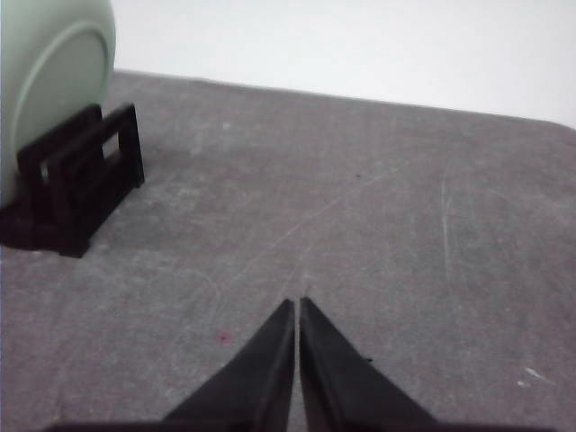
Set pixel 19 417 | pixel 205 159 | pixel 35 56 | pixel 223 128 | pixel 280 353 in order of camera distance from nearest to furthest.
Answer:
pixel 280 353 < pixel 19 417 < pixel 35 56 < pixel 205 159 < pixel 223 128

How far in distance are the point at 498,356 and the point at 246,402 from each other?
24.2 cm

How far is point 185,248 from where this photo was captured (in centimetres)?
32.1

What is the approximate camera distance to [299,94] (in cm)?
68.0

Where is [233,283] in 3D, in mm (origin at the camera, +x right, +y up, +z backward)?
(-45, -50, -294)

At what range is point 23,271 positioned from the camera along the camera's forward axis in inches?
11.20

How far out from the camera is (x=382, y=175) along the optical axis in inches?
18.10

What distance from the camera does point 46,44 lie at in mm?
244

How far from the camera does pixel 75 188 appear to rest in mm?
285

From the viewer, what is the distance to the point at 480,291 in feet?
1.025

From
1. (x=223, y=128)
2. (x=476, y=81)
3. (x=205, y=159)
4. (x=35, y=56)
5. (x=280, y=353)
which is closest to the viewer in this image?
(x=280, y=353)

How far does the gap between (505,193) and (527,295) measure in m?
0.172

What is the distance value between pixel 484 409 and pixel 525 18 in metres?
0.597

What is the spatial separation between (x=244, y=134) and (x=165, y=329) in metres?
0.320

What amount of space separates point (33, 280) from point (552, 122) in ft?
2.485

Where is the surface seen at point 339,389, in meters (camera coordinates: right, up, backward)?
(0.008, -0.032, -0.075)

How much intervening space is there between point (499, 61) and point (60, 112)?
2.040ft

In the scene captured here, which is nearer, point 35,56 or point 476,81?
point 35,56

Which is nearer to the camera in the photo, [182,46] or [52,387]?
[52,387]

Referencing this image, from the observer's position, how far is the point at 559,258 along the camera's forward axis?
1.174 ft

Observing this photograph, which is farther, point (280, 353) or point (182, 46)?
point (182, 46)

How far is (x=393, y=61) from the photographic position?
658 mm

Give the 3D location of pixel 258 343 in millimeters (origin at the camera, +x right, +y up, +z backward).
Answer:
(-9, -30, -94)
